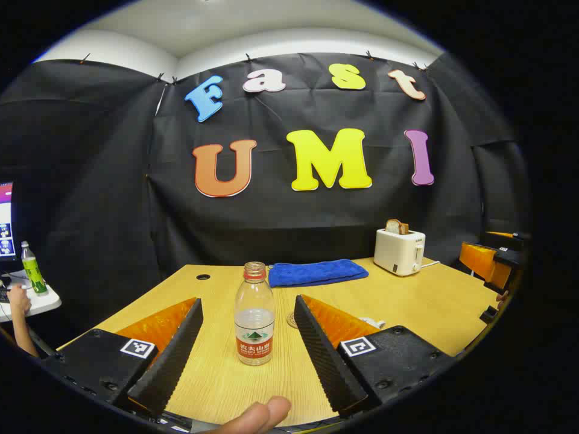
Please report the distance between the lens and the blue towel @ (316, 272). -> I'd estimate 0.614 metres.
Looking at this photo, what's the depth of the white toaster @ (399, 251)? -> It's roughly 0.578 metres from the lens.
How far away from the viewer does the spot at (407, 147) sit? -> That's 0.694 metres.
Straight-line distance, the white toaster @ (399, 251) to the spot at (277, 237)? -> Approximately 0.473 metres.
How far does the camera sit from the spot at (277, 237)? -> Looks like 0.755 metres.
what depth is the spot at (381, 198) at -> 0.740 metres.
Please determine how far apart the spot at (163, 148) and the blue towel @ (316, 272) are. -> About 0.925 metres apart.
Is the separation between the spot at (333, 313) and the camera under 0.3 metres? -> Yes
